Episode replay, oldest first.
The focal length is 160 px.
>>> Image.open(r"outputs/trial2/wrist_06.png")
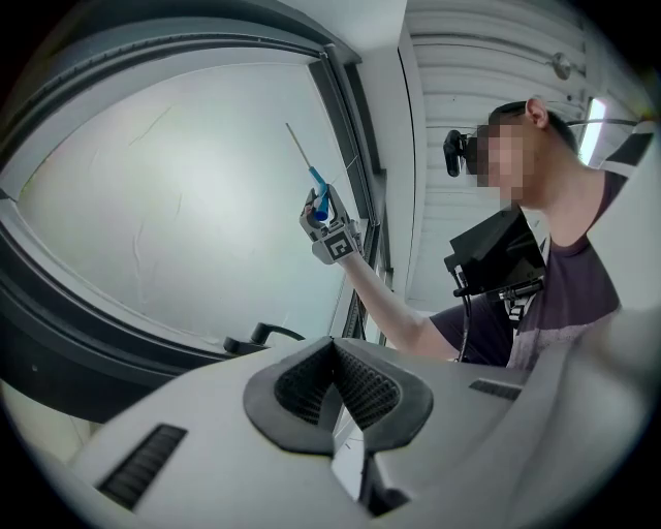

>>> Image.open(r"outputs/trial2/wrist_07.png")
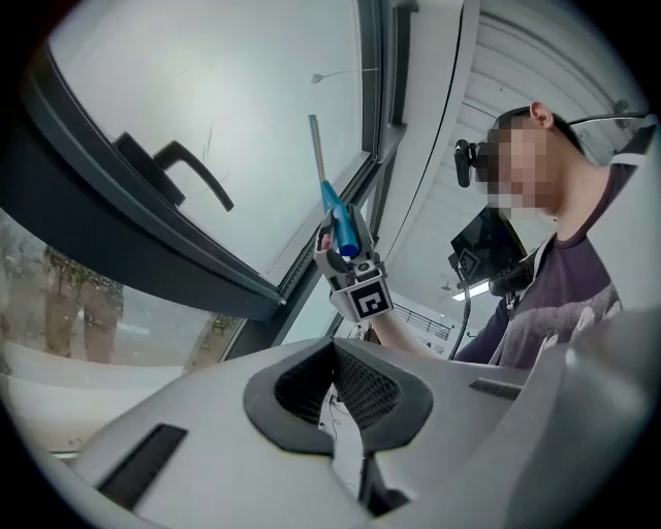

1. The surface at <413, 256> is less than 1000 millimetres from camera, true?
no
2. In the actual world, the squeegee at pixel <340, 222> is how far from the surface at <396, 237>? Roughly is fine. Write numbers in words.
two thousand two hundred thirty-seven millimetres
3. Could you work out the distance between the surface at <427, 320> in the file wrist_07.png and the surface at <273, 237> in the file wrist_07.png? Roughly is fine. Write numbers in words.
four thousand eight hundred ninety-eight millimetres
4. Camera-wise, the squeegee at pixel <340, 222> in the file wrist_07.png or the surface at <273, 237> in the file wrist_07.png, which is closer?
the squeegee at pixel <340, 222> in the file wrist_07.png
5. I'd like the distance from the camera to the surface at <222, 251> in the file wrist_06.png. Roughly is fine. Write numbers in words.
two hundred sixteen millimetres
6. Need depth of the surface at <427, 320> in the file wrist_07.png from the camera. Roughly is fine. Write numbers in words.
three thousand nine hundred thirty-eight millimetres
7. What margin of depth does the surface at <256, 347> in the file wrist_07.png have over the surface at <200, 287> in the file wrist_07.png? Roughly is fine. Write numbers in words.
two hundred sixteen millimetres
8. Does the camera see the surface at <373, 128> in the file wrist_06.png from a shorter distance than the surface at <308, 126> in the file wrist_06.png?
no
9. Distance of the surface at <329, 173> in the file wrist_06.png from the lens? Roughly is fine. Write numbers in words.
five hundred thirty-four millimetres
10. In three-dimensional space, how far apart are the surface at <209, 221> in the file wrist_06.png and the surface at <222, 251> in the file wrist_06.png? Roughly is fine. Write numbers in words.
fifty millimetres
